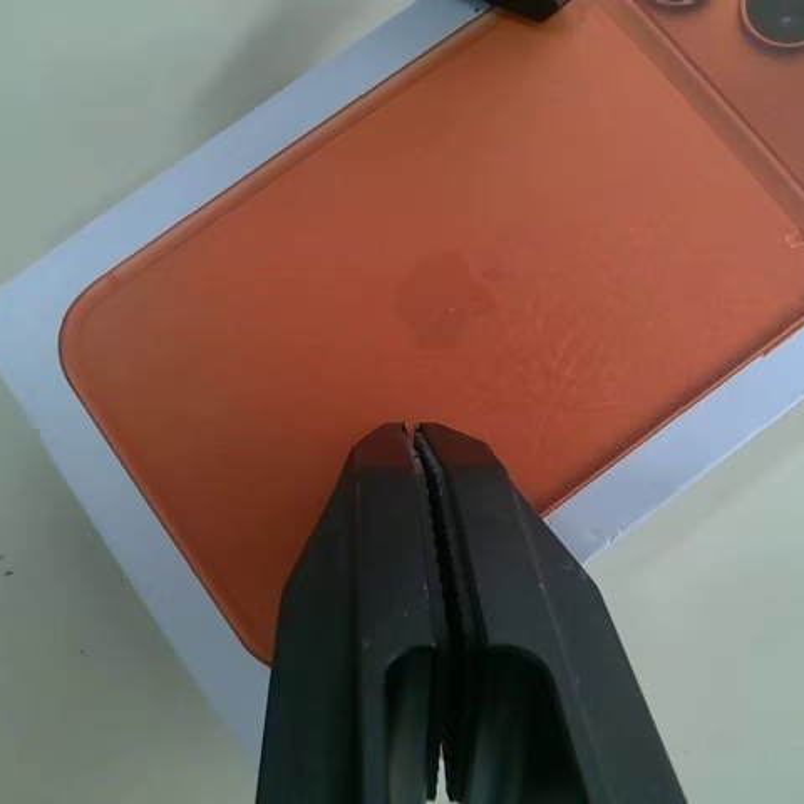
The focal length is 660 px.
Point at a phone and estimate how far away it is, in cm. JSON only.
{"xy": [535, 243], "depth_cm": 10.6}
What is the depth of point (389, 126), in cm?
11.1
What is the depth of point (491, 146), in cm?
11.0
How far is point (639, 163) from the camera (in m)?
0.109
